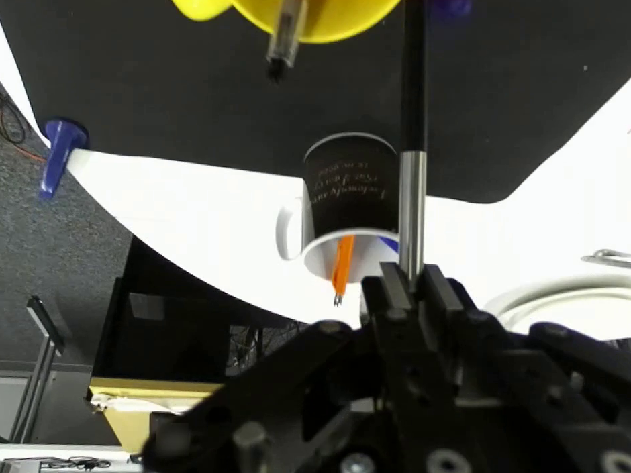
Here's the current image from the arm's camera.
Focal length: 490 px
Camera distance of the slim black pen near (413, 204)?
I'd say 0.163 m.
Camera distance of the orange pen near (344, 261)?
I'd say 0.385 m.
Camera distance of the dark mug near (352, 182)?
I'd say 0.374 m.
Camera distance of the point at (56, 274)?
I'd say 2.160 m.
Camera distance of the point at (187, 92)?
I'd say 0.365 m.
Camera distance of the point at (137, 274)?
I'd say 1.374 m.
